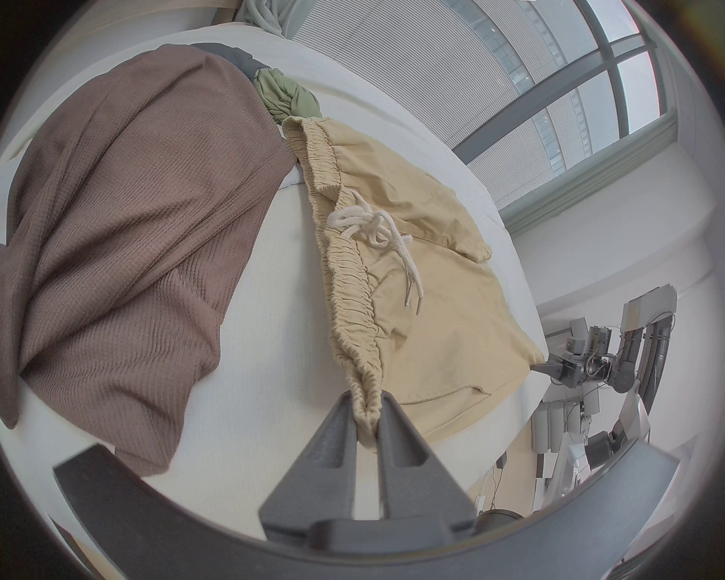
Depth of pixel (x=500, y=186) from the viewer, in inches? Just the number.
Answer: 51.8
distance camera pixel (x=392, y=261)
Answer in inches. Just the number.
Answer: 6.3
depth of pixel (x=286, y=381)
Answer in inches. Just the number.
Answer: 4.7
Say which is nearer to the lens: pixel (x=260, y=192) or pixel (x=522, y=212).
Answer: pixel (x=260, y=192)
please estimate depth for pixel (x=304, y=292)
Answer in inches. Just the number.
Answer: 6.0
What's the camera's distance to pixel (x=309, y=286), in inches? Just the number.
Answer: 6.1
